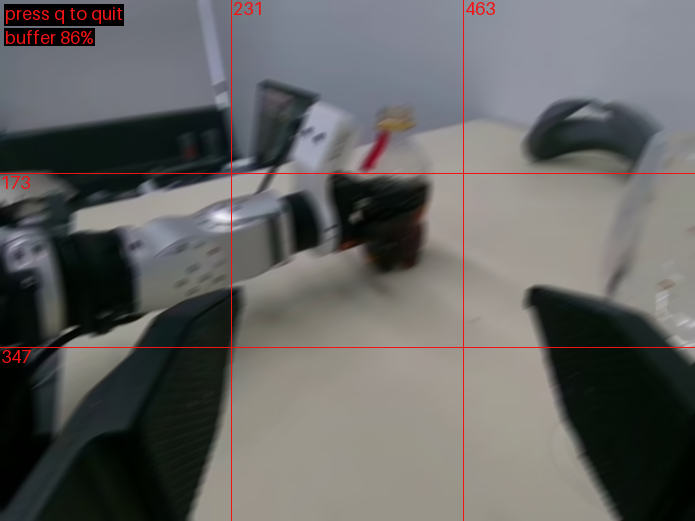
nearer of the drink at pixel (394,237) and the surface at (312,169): The surface at (312,169).
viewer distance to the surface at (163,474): 2.4 inches.
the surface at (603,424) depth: 2.9 inches.
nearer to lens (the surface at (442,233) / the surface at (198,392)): The surface at (198,392).
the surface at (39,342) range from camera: 9.6 inches.
